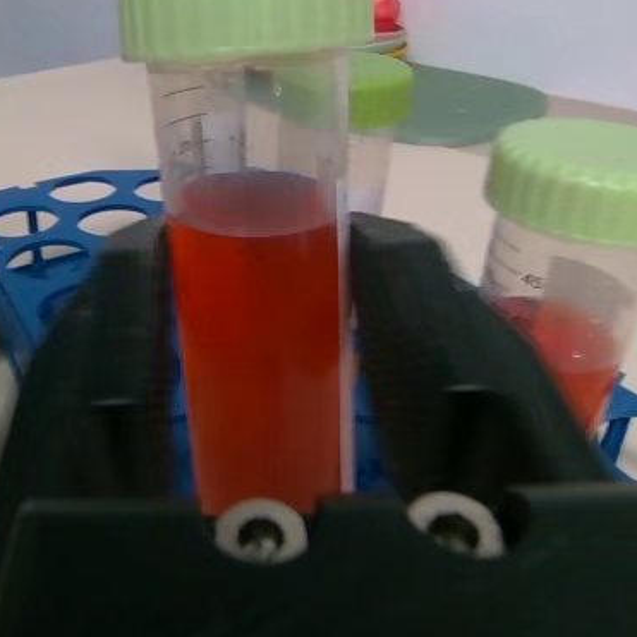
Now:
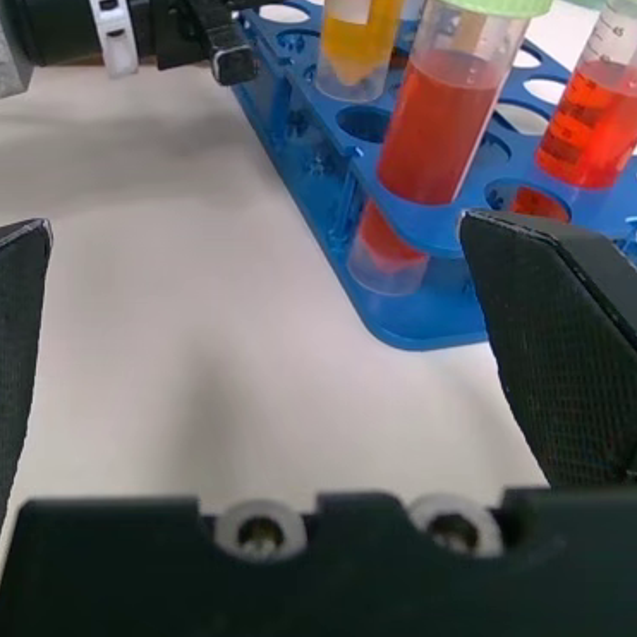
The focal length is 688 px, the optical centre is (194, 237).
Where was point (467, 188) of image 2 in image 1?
hidden
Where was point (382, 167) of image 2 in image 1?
hidden
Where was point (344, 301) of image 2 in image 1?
out of view
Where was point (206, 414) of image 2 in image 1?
out of view
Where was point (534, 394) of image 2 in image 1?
on the gripper
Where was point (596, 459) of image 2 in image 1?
on the gripper
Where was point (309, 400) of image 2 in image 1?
out of view
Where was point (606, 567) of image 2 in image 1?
on the gripper
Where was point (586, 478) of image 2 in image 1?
on the gripper
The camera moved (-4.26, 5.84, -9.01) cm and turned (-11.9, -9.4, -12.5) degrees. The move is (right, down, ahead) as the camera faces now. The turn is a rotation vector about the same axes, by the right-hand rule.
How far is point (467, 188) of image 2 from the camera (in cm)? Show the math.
In image 1: hidden, so can't triangulate
Depth by eye ≈ 21.5 cm
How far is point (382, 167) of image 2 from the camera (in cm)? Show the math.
In image 1: hidden, so can't triangulate
Depth by eye ≈ 21.1 cm
